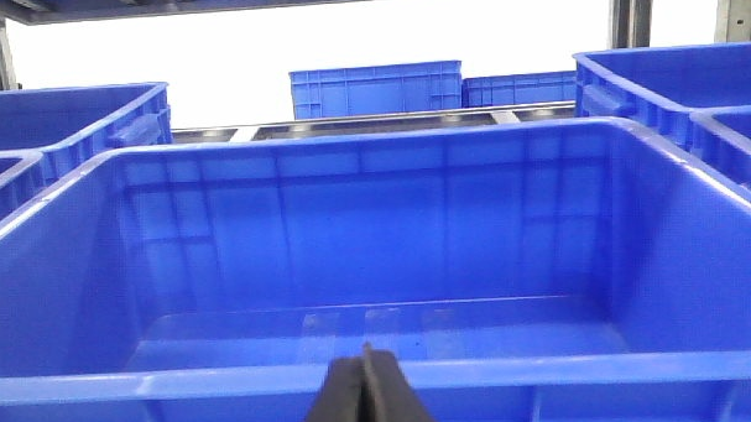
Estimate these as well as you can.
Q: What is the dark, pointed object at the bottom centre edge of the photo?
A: the gripper's tip
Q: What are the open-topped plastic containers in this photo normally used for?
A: storing and carrying items
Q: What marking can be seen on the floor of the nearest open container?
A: There are a few pale, rectangular patches of reflected light in the middle of its floor.
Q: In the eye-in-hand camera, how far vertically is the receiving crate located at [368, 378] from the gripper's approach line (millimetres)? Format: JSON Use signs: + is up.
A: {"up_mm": 13}
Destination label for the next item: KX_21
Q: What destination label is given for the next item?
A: The destination label for the next item is KX_21.
